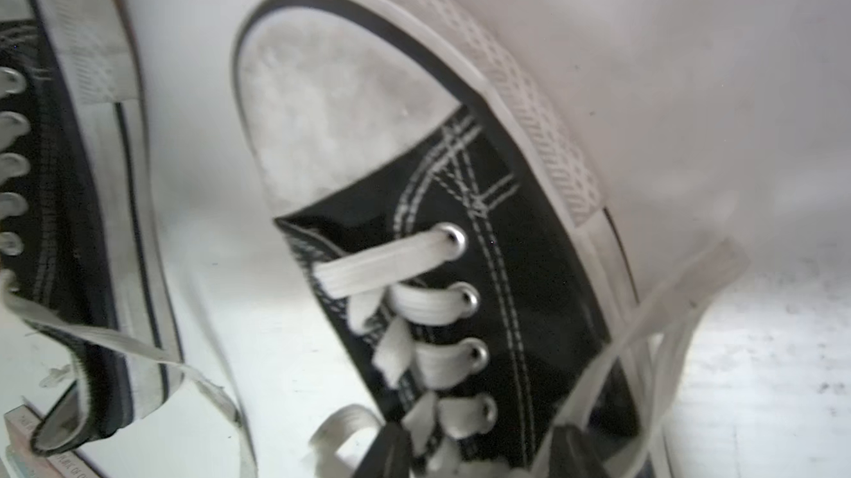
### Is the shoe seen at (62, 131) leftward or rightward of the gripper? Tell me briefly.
Confirmed: left.

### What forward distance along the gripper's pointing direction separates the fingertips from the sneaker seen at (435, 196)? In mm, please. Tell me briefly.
Around 29 mm to go.

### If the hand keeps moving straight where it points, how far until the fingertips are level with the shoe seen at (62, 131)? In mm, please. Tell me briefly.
114 mm or so.

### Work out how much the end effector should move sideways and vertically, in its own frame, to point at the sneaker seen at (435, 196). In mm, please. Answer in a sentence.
Shift 9 mm left and 44 mm up.

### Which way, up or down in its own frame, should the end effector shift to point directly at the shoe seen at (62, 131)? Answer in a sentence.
Move the gripper up.

